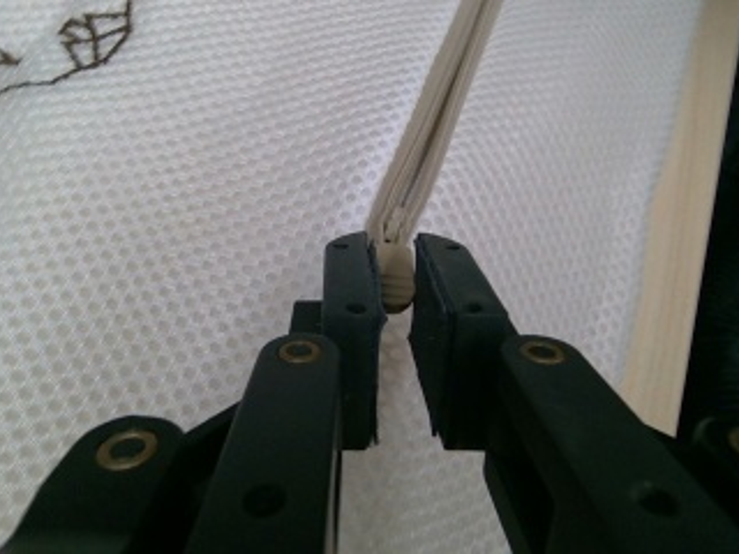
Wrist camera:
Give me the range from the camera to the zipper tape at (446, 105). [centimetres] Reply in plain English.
From the viewpoint of this photo, the zipper tape at (446, 105) is 17 centimetres away.
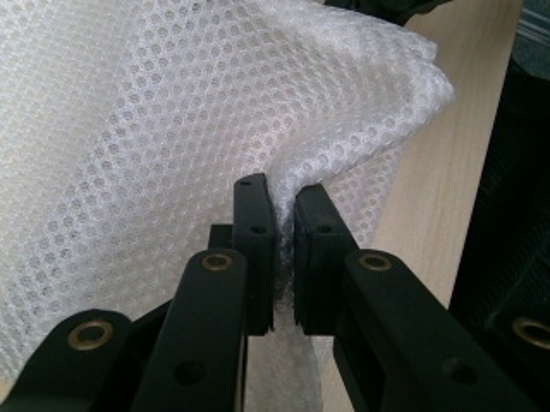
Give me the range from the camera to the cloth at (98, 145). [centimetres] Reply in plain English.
From the viewpoint of this photo, the cloth at (98, 145) is 11 centimetres away.
